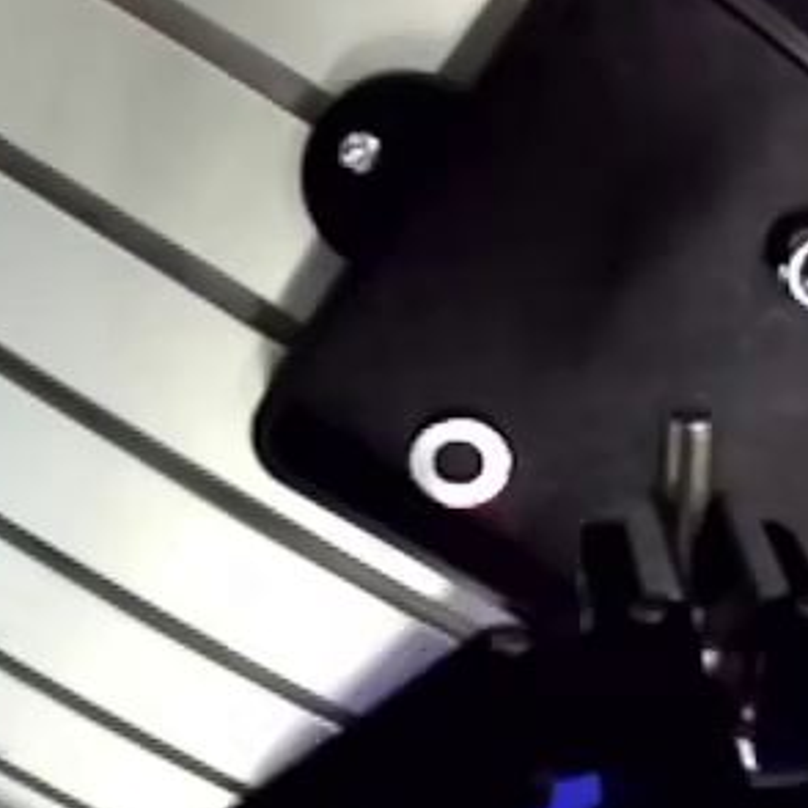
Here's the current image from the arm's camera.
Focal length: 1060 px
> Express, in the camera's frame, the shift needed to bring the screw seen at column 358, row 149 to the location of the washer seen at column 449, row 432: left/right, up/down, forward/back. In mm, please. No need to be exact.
right by 18 millimeters; down by 60 millimeters; forward by 35 millimeters
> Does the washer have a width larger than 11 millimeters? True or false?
true
